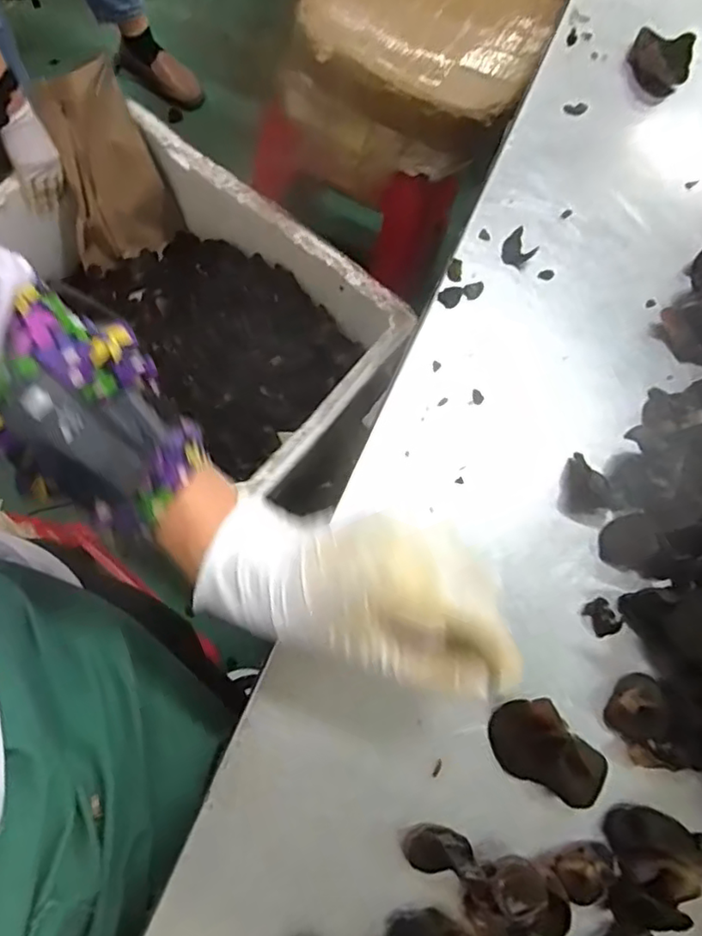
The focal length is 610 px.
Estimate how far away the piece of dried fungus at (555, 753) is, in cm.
34.5
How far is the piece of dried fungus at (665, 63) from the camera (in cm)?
51.7
